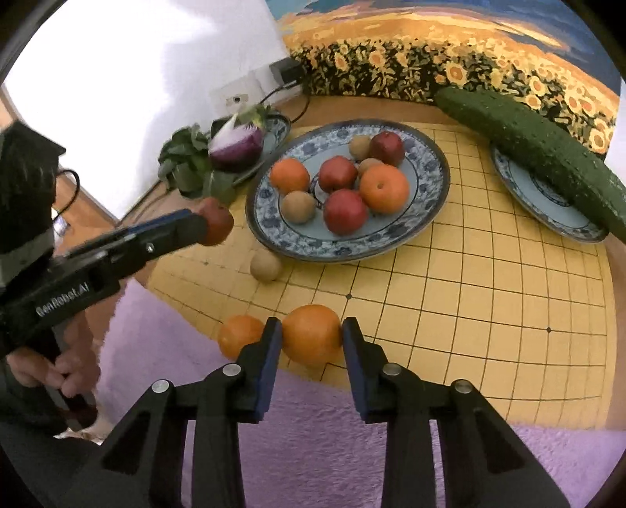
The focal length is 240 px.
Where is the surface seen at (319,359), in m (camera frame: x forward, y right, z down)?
(0.116, 0.003, 0.050)

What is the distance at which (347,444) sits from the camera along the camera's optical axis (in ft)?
0.331

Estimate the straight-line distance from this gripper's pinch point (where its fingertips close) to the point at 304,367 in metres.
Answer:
0.033

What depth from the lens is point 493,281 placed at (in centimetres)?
12.4

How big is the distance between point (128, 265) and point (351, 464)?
15.7 centimetres

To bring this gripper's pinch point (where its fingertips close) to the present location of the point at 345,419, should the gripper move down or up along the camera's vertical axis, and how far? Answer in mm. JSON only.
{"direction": "down", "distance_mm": 49}

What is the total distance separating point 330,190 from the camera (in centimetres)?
18.6

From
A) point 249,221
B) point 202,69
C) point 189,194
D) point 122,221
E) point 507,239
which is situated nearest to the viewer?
point 507,239

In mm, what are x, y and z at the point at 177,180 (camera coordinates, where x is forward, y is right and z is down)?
(240, -162, -96)

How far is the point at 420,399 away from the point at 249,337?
10.2 cm

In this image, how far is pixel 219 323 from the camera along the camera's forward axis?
0.177 meters

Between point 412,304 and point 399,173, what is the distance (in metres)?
0.087

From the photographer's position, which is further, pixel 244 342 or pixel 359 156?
pixel 359 156

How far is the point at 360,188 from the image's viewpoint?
0.520 feet

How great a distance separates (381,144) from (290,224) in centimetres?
10.0

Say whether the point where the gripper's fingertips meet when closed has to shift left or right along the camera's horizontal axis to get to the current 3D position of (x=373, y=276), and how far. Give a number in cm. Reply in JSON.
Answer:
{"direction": "right", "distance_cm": 3.8}

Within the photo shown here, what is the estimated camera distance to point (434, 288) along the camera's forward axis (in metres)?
0.138

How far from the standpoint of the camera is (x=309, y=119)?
31.1cm

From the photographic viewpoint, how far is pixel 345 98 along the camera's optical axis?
1.063 feet

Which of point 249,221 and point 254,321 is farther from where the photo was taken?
point 249,221

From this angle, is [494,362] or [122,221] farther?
[122,221]

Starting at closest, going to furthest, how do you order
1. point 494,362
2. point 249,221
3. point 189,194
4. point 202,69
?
point 494,362 → point 249,221 → point 189,194 → point 202,69

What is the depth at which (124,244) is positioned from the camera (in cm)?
9.5

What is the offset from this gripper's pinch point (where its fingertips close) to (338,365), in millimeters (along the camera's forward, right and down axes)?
(5, 13, 26)

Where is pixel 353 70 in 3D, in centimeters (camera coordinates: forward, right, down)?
(27.4, 6.0, -28.7)

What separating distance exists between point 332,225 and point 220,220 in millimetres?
75
